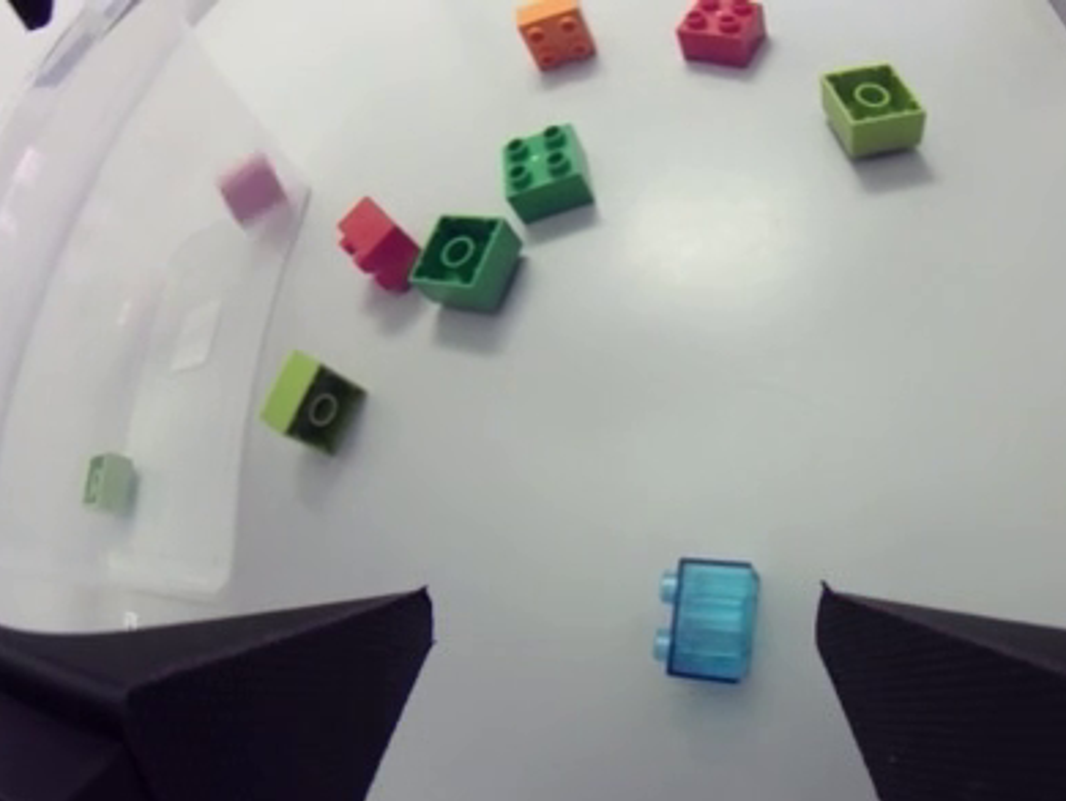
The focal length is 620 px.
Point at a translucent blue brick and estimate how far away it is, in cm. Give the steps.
Position in the image: (709, 627)
Edge pixels: (699, 678), (714, 559)
Apparent size = sqrt((714 - 699)^2 + (678 - 559)^2) = 120 px
Actual size: about 3.1 cm
Distance from the camera = focal length * actual size / apparent size = 620 * 3.1 / 120 = 16.0 cm
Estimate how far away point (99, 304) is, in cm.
16.5
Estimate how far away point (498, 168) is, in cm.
25.8
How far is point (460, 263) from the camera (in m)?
0.219
